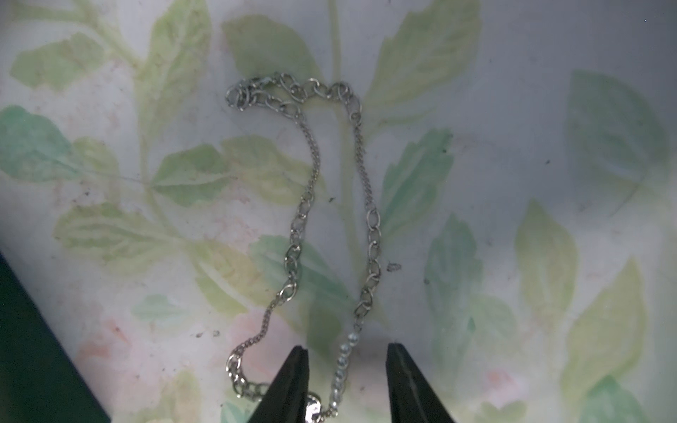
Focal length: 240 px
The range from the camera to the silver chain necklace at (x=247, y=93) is 9.5 centimeters.
